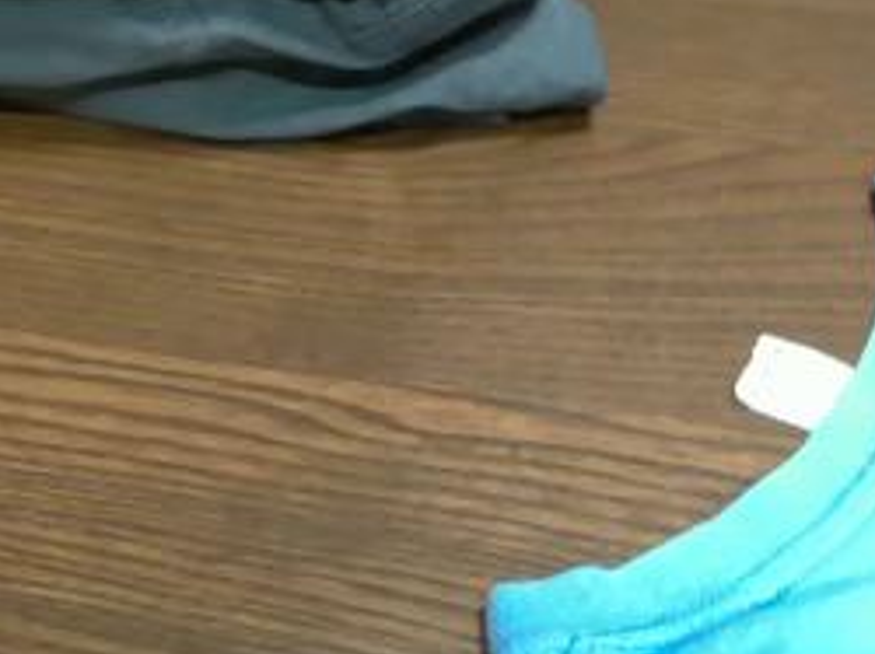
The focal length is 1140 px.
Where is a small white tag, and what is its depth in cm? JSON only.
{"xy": [792, 379], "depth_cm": 28.2}
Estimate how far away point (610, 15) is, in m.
0.413
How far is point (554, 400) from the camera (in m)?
0.276
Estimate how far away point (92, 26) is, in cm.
32.4
